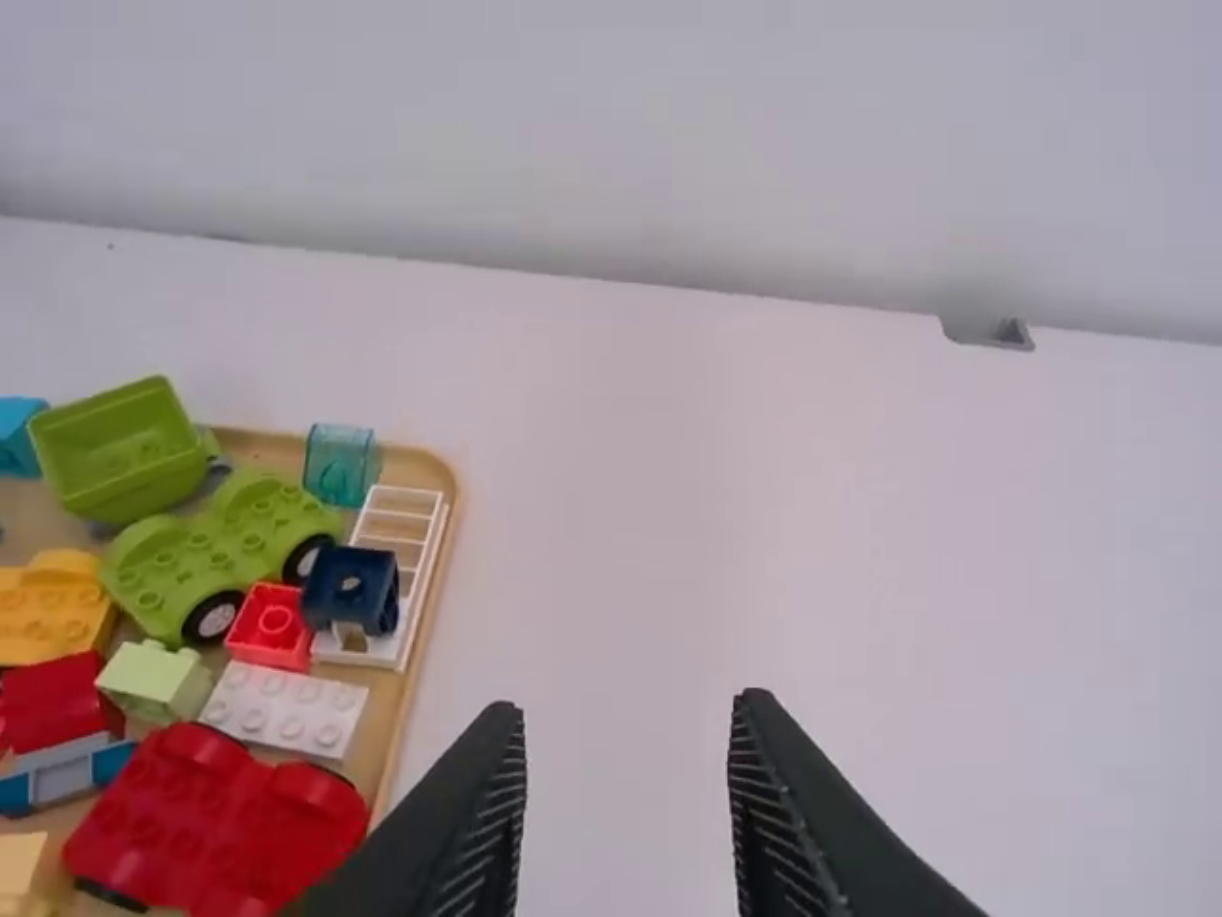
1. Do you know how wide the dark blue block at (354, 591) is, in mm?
38 millimetres
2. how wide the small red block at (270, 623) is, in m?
0.033 metres
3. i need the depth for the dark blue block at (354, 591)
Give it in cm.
30.7 centimetres
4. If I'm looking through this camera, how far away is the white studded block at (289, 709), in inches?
12.2 inches
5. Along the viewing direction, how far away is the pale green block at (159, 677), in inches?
11.6 inches
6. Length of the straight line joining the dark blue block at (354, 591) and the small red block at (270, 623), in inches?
1.9 inches
